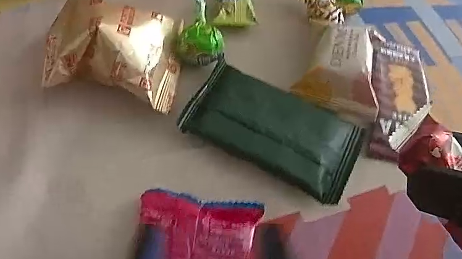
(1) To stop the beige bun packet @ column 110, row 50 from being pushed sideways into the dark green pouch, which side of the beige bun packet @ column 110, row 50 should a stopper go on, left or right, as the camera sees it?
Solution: right
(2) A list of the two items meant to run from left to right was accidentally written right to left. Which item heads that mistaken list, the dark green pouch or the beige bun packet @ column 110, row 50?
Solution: the dark green pouch
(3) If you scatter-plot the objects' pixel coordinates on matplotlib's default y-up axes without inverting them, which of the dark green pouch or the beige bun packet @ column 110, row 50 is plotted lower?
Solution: the beige bun packet
